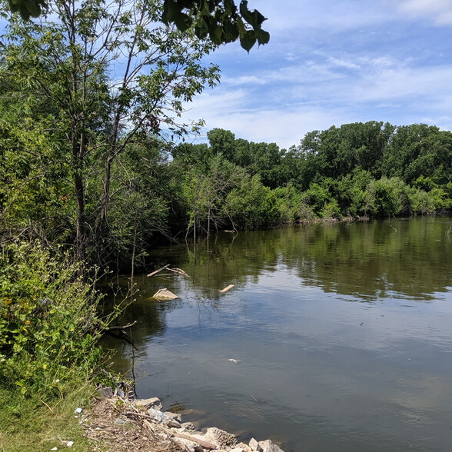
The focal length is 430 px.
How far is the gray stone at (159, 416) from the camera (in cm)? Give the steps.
Endpoints: (148, 409), (166, 420)
Actual size ~ 34.2 cm
Size in pixels = sqrt((166 - 148)**2 + (420 - 409)**2) = 21 px
Distance = focal length * actual size / size in pixels = 430 * 34.2 / 21 = 700.3 cm
